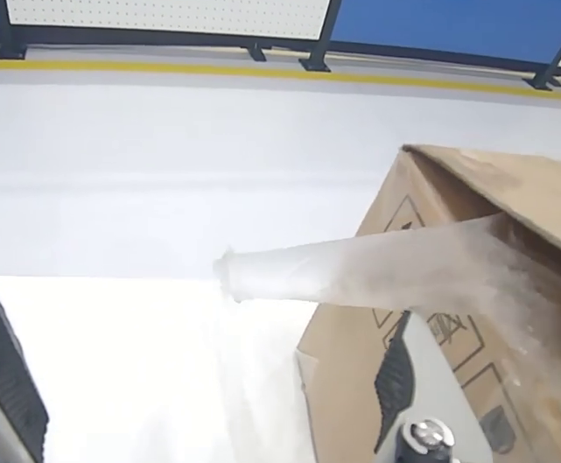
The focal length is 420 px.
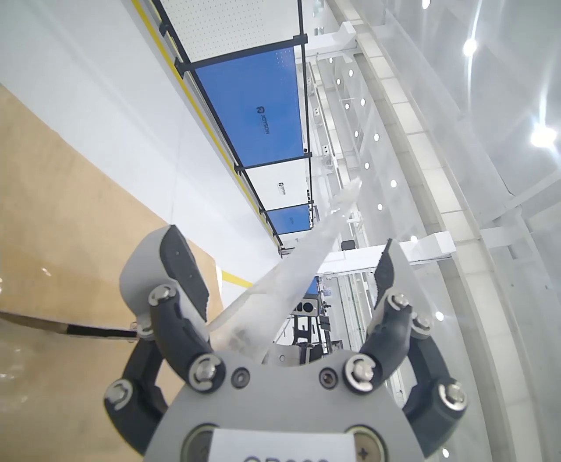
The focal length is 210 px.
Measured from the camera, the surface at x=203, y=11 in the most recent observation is 5 ft away.
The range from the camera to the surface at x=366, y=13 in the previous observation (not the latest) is 7 ft.
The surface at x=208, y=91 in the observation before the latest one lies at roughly 6 ft from the camera.
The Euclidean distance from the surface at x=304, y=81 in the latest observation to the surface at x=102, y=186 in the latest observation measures 8 ft.
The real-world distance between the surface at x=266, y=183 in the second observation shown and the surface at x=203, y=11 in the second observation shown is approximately 7 ft.
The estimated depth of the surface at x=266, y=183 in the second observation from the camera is 11 ft.
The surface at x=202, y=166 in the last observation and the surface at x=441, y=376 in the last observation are 7 ft apart.
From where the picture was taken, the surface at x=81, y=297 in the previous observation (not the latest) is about 1 ft away.
